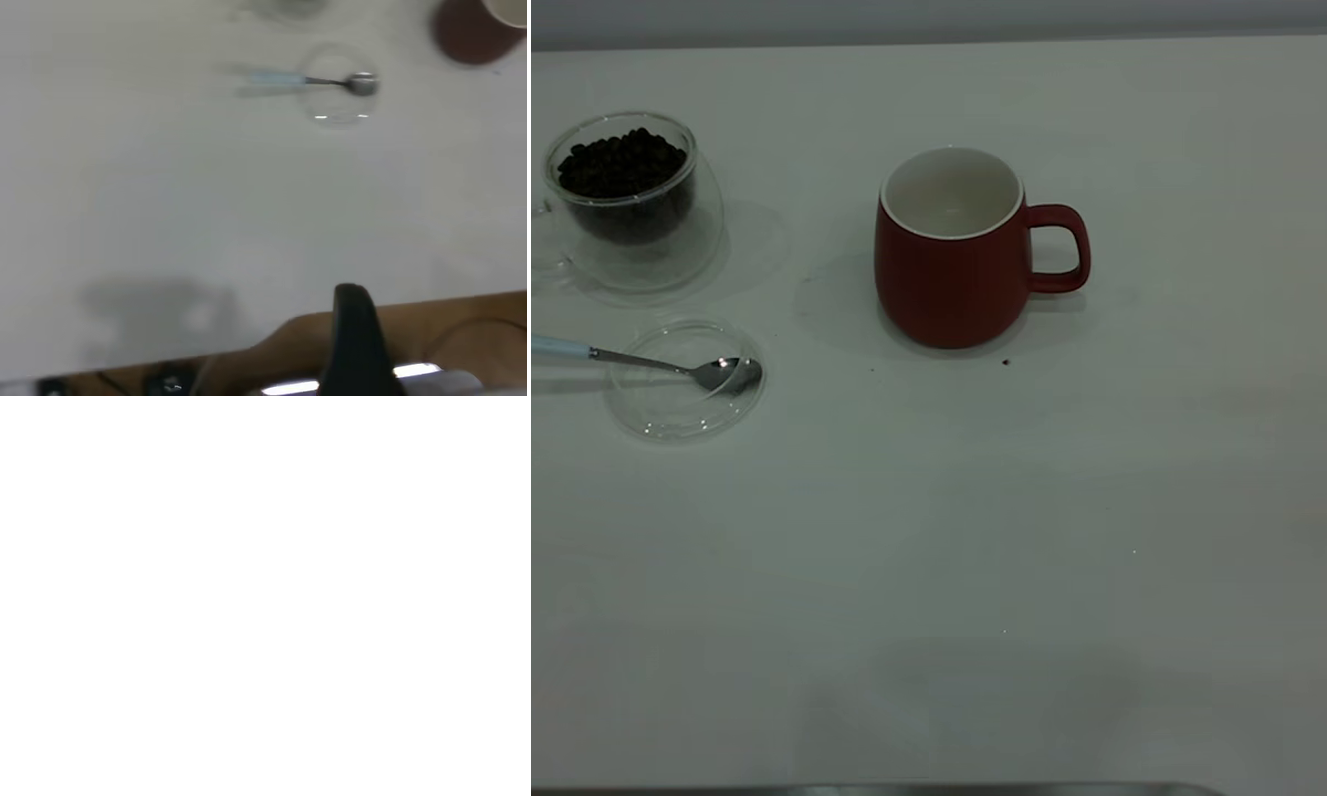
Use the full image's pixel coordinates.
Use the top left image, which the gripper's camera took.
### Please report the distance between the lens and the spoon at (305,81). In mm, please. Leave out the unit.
518

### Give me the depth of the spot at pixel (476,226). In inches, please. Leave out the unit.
20.8

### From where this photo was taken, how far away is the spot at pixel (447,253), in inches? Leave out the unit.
20.4

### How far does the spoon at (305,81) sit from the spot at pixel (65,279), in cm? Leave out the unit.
30.0

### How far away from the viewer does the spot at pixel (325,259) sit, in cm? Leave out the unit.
49.8

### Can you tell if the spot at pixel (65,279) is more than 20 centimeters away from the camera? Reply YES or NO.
YES

